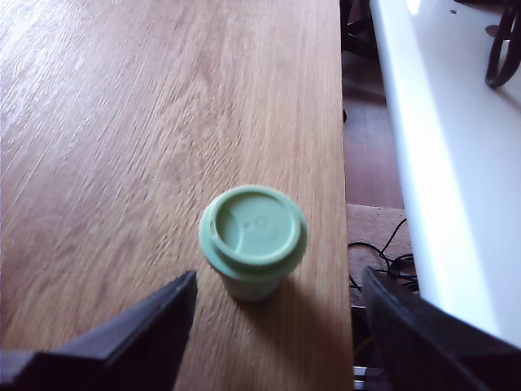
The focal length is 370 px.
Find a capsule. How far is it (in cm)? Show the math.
Location: (253, 236)
Edge pixels: (211, 266), (299, 208)
Size in pixels = √((299 − 211)² + (266 − 208)²) = 105 px
Actual size ≈ 3.4 cm
Depth = focal length × actual size ÷ size in pixels = 370 × 3.4 ÷ 105 = 12.0 cm
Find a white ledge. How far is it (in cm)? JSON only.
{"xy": [456, 163], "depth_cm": 19.3}
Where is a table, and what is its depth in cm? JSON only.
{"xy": [122, 122], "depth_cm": 20.0}
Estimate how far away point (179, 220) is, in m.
0.17
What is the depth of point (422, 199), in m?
0.18
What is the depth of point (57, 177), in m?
0.18
